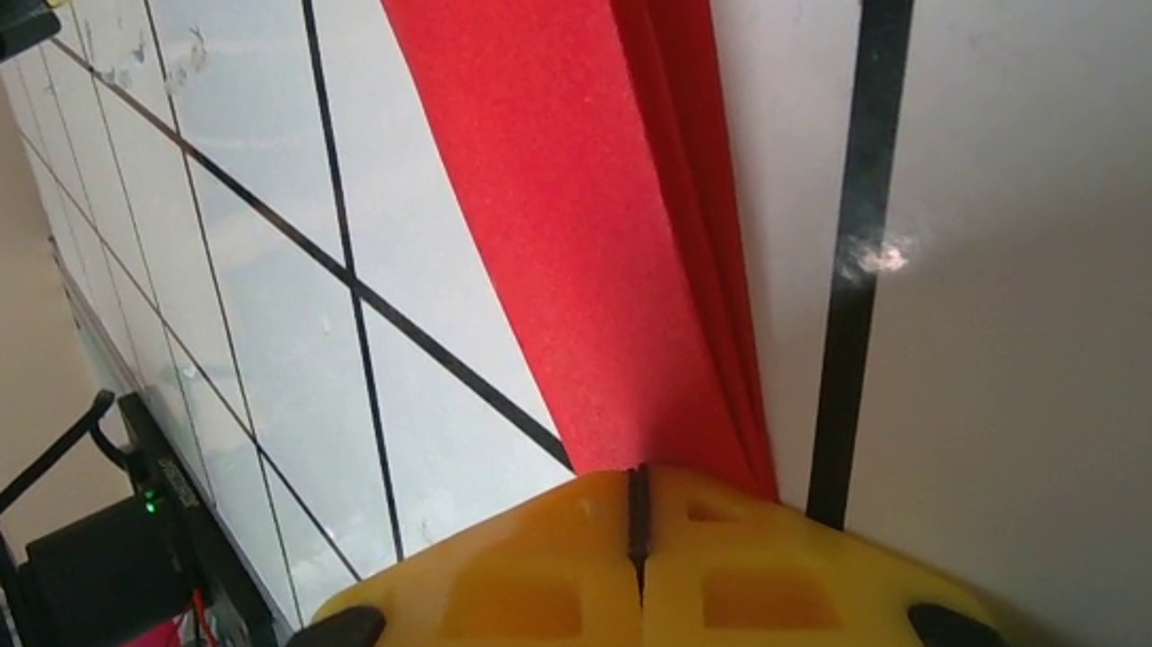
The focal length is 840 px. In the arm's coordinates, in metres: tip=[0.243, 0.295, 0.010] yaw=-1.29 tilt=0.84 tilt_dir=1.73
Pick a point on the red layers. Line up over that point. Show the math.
Red layers: pixel (552, 115)
Spot straight below the gripper: (670, 500)
Error right in the image ≈ -0.009 m
Error up in the image ≈ 0.044 m
Image right, in the arm's axes = (cos(yaw), sin(yaw)) = (cos(-1.29), sin(-1.29)) = (0.277, -0.961)
Image up, in the arm's axes = (-sin(yaw), cos(yaw)) = (0.961, 0.277)
Move = error right × image right + error up × image up = -0.009 × (0.277, -0.961) + 0.044 × (0.961, 0.277) = (0.040, 0.021) m
Target = tip + move = (0.243, 0.295) + (0.040, 0.021) = (0.283, 0.316) m
Length of the move = √(0.040² + 0.021²) = 0.045 m
Lined up already (within 0.02 m)? 0.045 ≥ 0.02, so no
